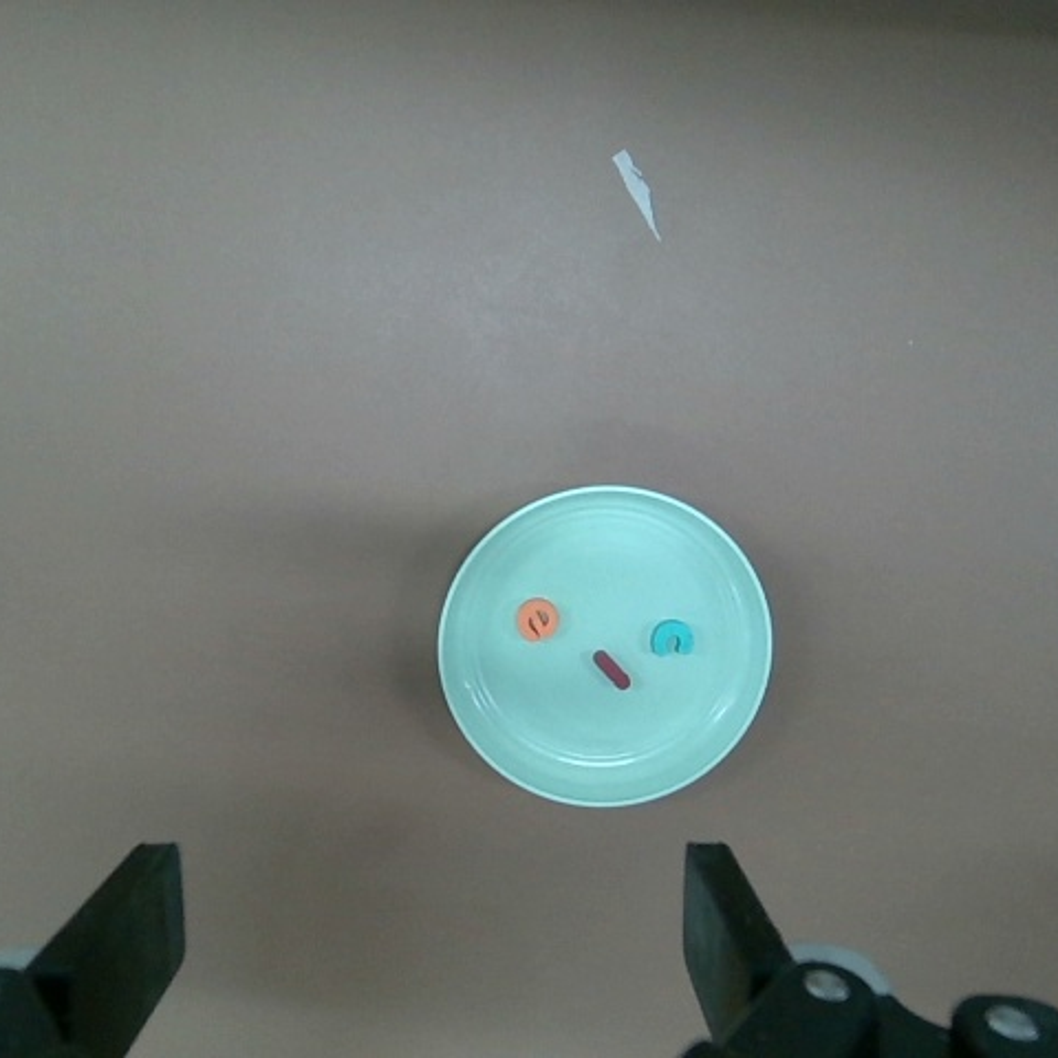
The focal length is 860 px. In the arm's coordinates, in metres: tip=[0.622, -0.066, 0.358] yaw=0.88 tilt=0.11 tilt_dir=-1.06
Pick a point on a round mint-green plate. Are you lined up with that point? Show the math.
Round mint-green plate: pixel (627, 560)
Where the gripper would land: (494, 535)
Gap right in the picture ≈ 0.078 m
Gap up in the picture ≈ -0.020 m
Picture right, in the arm's axes = (cos(yaw), sin(yaw)) = (cos(0.88), sin(0.88)) = (0.637, 0.771)
Picture up, in the arm's axes = (-sin(yaw), cos(yaw)) = (-0.771, 0.637)
Move = gap right · picture right + gap up · picture up = 0.078 · (0.637, 0.771) + (-0.020) · (-0.771, 0.637) = (0.065, 0.047) m
Target = tip + move = (0.622, -0.066) + (0.065, 0.047) = (0.687, -0.019) m
Distance to move = √(0.065² + 0.047²) = 0.080 m
Lined up (within 0.02 m)? 0.080 ≥ 0.02, so no
